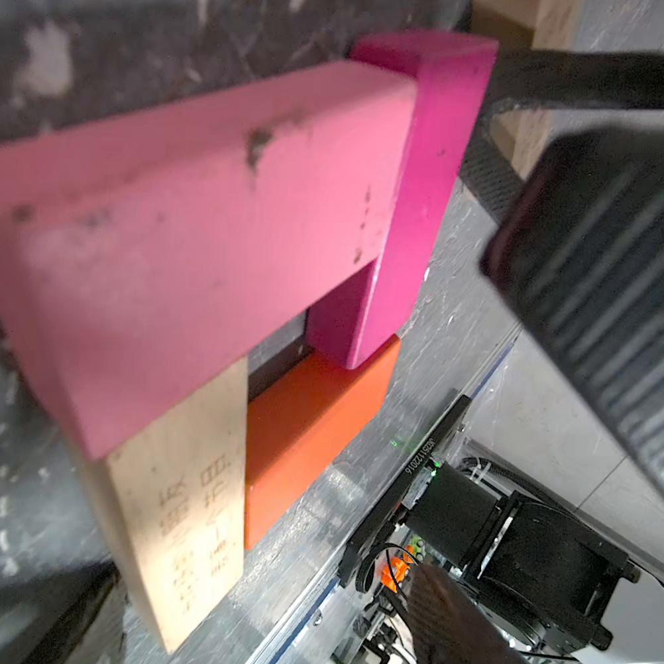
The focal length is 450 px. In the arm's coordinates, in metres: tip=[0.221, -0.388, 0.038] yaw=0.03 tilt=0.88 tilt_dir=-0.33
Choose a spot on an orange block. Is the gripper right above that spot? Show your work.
Orange block: at (312, 411)
Going straight down, the gripper lands at: (229, 559)
Offset right in the image ≈ 0.028 m
Offset up in the image ≈ 0.024 m
Image right, in the arm's axes = (cos(yaw), sin(yaw)) = (cos(0.03), sin(0.03)) = (1.000, 0.030)
Image up, in the arm's axes = (-sin(yaw), cos(yaw)) = (-0.030, 1.000)
Move = offset right × image right + offset up × image up = 0.028 × (1.000, 0.030) + 0.024 × (-0.030, 1.000) = (0.027, 0.025) m
Target = tip + move = (0.221, -0.388) + (0.027, 0.025) = (0.248, -0.363) m
Distance to move = √(0.027² + 0.025²) = 0.037 m
Lined up (within 0.02 m)? 0.037 ≥ 0.02, so no
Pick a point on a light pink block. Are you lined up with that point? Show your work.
Light pink block: at (162, 228)
Going straight down, the gripper lands at: (229, 559)
Offset right in the image ≈ -0.005 m
Offset up in the image ≈ 0.080 m
Image right, in the arm's axes = (cos(yaw), sin(yaw)) = (cos(0.03), sin(0.03)) = (1.000, 0.030)
Image up, in the arm's axes = (-sin(yaw), cos(yaw)) = (-0.030, 1.000)
Move = offset right × image right + offset up × image up = -0.005 × (1.000, 0.030) + 0.080 × (-0.030, 1.000) = (-0.007, 0.080) m
Target = tip + move = (0.221, -0.388) + (-0.007, 0.080) = (0.214, -0.308) m
Distance to move = √((-0.007)² + 0.080²) = 0.080 m
Lined up (within 0.02 m)? 0.080 ≥ 0.02, so no
